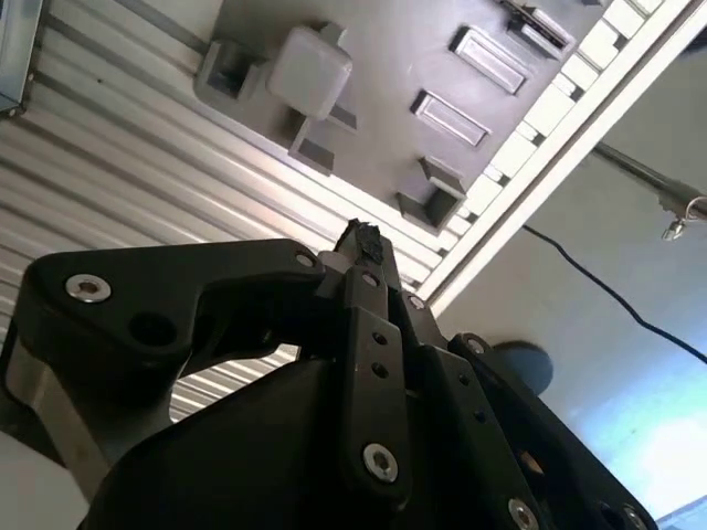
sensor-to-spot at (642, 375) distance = 1595 mm
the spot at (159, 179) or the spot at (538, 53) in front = The spot at (538, 53)
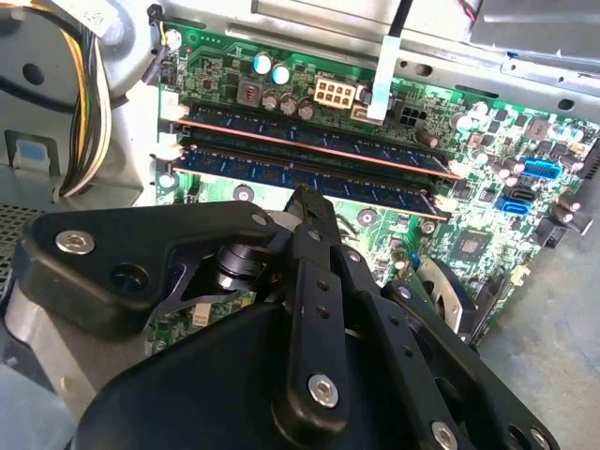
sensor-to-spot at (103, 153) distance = 193 mm
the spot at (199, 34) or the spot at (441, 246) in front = The spot at (199, 34)
